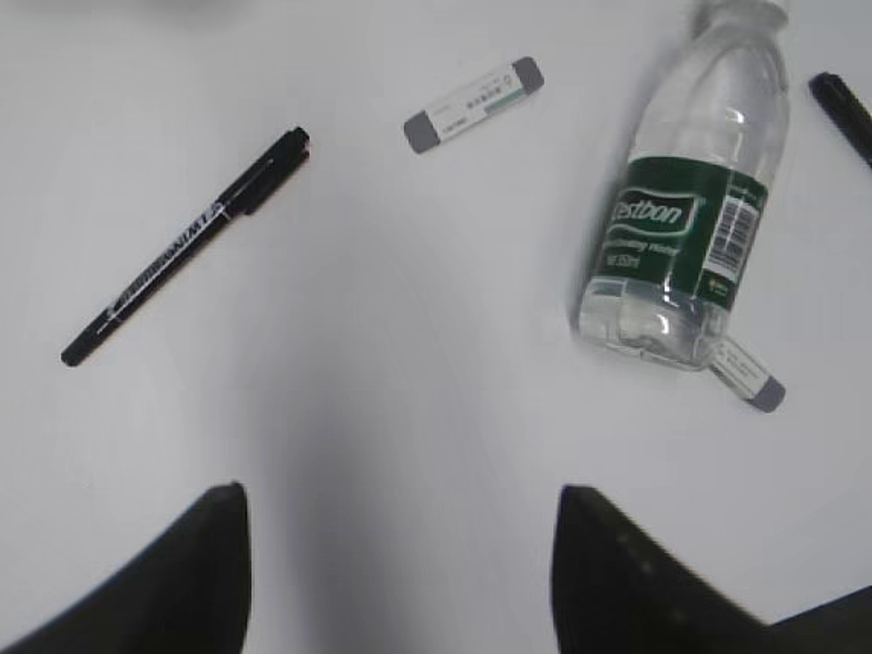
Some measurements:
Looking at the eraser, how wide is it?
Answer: approximately 1.8 centimetres
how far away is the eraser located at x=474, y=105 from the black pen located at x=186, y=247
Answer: approximately 14.1 centimetres
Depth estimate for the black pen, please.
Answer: approximately 32.1 centimetres
